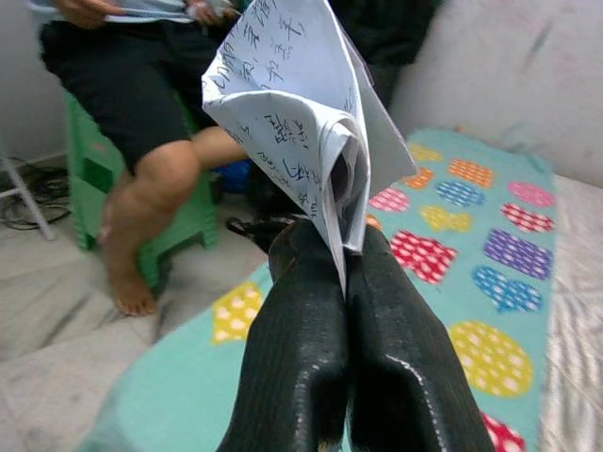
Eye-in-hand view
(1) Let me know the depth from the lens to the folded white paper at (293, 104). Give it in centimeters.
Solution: 8.5cm
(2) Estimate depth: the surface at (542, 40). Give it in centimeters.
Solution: 113.7cm
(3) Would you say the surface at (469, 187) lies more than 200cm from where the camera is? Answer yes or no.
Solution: no
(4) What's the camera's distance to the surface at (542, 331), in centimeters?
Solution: 62.5cm
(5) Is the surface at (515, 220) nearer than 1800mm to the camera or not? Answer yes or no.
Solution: yes
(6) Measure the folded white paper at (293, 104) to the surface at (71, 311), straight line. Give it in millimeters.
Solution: 1105mm
